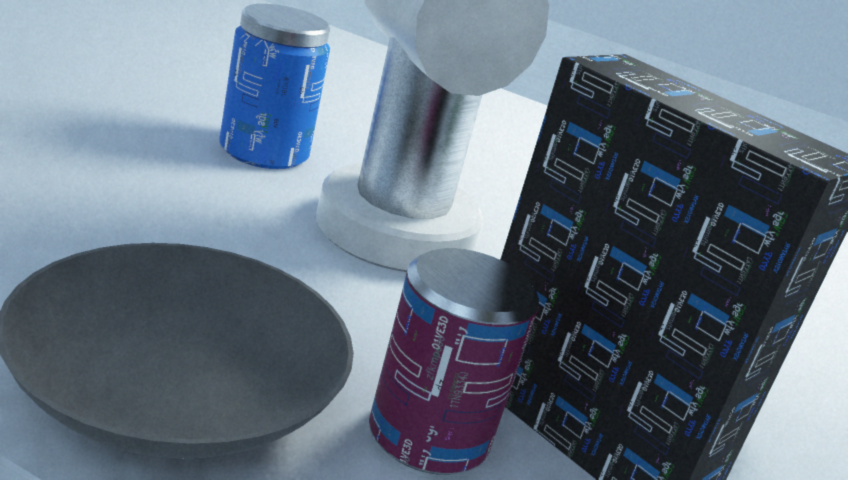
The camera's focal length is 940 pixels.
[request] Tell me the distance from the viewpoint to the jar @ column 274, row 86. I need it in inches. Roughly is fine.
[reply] about 31 inches
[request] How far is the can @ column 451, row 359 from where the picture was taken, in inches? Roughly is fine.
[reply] about 19 inches
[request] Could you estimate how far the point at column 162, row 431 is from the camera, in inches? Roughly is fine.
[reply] about 20 inches
